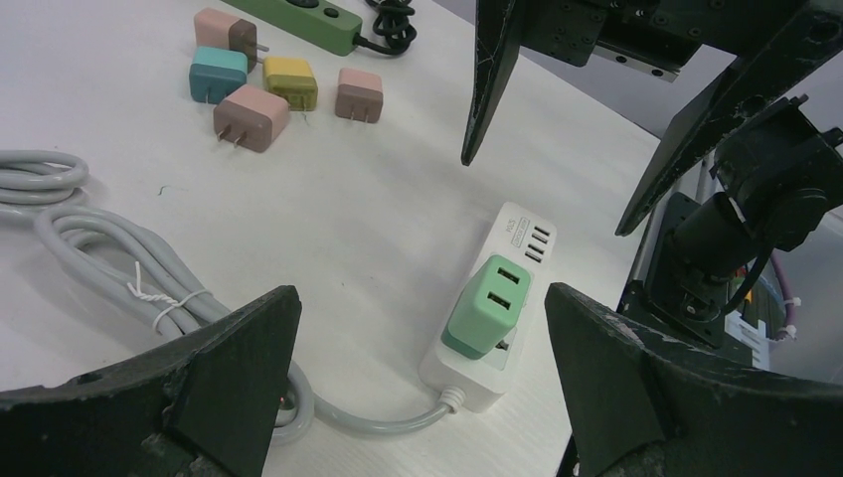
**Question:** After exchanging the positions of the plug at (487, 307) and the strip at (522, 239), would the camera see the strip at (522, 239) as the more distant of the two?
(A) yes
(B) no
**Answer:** B

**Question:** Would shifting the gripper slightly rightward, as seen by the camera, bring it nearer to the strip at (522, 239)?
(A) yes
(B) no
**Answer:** A

